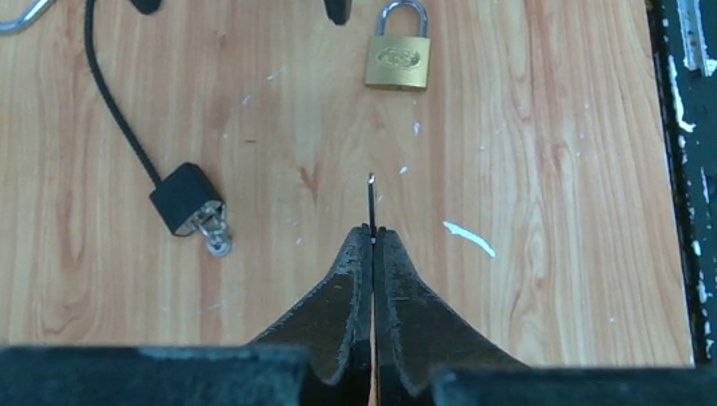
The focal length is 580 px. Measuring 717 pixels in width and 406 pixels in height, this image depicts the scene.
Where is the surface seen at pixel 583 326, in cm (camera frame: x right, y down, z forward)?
(12.0, 6.6, 30.9)

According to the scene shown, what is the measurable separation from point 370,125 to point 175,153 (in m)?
0.126

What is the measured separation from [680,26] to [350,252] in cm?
29.3

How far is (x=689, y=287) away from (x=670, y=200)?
0.153 ft

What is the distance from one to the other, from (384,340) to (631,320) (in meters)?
0.267

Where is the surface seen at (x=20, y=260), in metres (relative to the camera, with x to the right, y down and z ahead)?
(-0.217, 0.036, 0.382)

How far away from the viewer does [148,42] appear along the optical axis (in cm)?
38.8

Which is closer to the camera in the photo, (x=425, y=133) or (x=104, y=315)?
(x=425, y=133)

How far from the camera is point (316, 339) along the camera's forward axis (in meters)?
0.082

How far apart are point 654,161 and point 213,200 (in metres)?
0.250

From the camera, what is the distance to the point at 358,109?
0.351 m

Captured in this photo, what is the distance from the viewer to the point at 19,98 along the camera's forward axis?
1.317 ft

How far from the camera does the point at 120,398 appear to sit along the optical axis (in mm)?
33

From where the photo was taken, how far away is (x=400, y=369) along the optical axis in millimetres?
66

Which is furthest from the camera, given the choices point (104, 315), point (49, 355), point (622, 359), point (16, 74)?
point (16, 74)

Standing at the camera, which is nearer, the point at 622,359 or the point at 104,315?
the point at 622,359

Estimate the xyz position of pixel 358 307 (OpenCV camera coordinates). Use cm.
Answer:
(0.0, 1.7, 9.5)

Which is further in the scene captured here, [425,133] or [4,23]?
[4,23]

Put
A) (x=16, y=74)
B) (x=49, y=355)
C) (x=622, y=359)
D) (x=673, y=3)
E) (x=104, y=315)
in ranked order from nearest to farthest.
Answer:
(x=49, y=355), (x=622, y=359), (x=673, y=3), (x=104, y=315), (x=16, y=74)

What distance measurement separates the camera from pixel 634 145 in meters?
0.316

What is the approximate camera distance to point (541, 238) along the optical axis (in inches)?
12.57

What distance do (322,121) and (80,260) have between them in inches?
6.95

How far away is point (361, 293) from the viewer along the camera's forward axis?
10.1 cm
